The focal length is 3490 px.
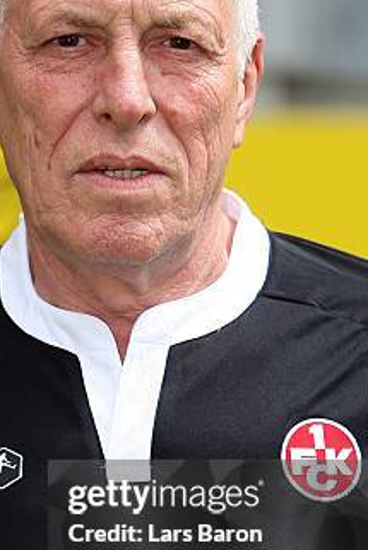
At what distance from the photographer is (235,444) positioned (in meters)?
3.97

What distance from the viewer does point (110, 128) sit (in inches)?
152

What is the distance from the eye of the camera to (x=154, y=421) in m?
3.98

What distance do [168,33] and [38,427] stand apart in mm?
489

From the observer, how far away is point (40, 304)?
13.6 ft

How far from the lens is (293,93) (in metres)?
14.0

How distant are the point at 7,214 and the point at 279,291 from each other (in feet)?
19.2

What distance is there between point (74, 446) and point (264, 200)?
625 centimetres

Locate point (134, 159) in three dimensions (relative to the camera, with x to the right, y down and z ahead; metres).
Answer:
(-0.05, -0.13, 3.85)

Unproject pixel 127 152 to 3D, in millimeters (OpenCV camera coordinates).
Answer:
(-62, -135, 3838)

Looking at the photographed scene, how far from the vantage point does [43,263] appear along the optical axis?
4174 mm

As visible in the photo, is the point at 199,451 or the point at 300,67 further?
the point at 300,67

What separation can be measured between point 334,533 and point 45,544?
0.33 metres

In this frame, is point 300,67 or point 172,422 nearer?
point 172,422

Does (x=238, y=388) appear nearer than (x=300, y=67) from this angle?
Yes

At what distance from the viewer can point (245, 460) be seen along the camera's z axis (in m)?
3.98

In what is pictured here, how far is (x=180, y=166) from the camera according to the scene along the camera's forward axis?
3.90 m

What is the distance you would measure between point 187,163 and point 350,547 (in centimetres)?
48

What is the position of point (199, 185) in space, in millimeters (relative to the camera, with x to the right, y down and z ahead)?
(17, -101, 3939)

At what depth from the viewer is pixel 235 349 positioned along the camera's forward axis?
4068 mm

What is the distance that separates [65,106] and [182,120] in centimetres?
13
